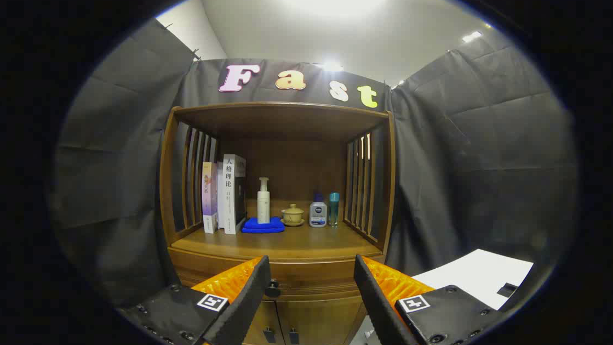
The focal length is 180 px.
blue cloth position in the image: [262, 226]
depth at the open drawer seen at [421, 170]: open drawer not visible
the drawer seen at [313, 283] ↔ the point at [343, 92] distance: 131.2 cm
